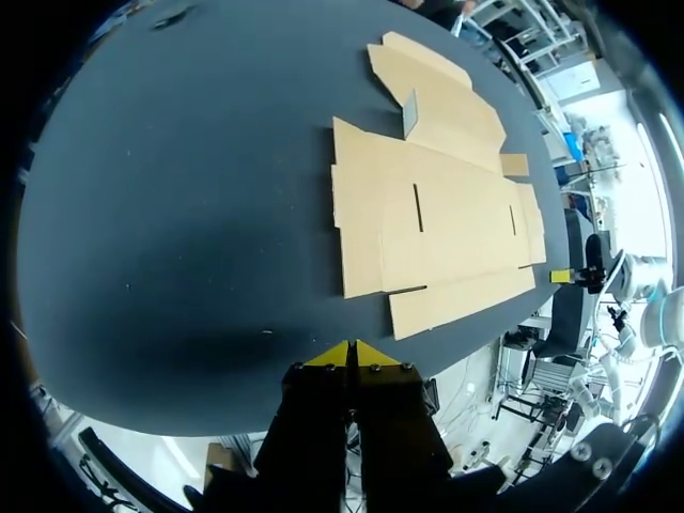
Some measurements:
<question>Would you say the spot at pixel <490, 382> or the spot at pixel <426, 254> is farther from the camera?</question>
<answer>the spot at pixel <490, 382></answer>
<question>Along the viewing direction, how far away is the spot at pixel <186, 392>? Round it.</question>
<answer>11 centimetres</answer>
<question>How far off is the spot at pixel <251, 322> from whoever took this picture? Round it.</question>
<answer>13 centimetres</answer>
<question>Depth of the spot at pixel <496, 152> from the viewer? Round it.</question>
<answer>27 centimetres</answer>
